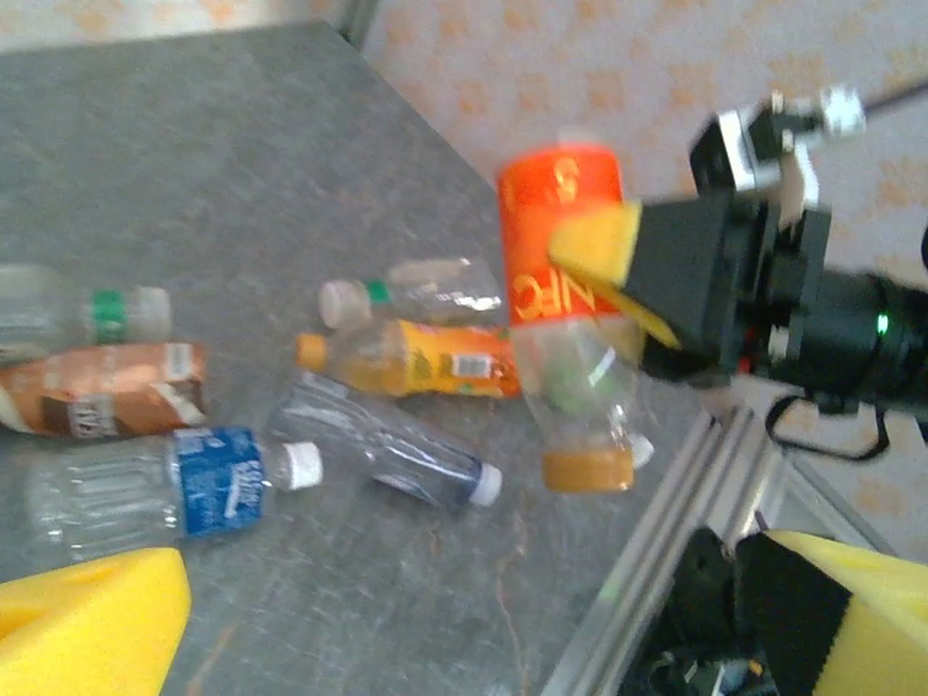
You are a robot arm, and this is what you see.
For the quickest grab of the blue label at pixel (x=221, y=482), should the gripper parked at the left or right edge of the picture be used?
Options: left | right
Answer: left
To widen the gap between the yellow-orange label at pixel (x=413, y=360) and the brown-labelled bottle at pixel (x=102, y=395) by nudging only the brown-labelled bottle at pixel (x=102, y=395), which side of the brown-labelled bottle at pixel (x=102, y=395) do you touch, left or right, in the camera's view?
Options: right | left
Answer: right
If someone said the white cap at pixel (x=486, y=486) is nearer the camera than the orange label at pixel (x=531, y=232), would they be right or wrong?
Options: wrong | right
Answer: wrong
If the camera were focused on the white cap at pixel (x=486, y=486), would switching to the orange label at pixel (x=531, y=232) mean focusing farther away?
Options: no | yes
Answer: no
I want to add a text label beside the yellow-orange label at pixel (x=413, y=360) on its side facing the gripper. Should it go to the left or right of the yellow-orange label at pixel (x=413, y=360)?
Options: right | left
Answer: right
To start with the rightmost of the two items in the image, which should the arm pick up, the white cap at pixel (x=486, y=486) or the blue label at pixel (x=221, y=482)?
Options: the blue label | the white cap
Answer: the white cap
